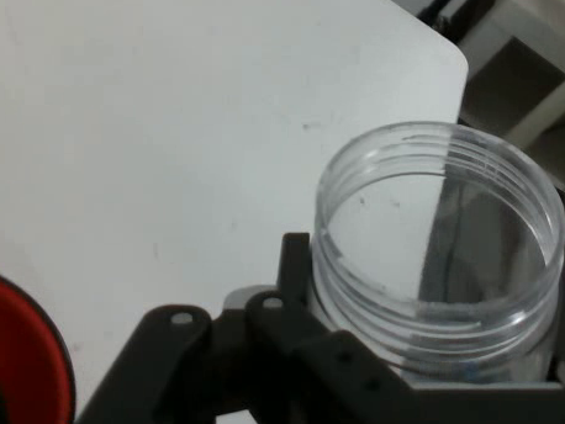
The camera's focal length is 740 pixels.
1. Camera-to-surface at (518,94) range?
152.2 cm.
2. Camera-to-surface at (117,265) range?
51.3 cm.
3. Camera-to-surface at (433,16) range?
100.9 cm.
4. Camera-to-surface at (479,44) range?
127.8 cm.
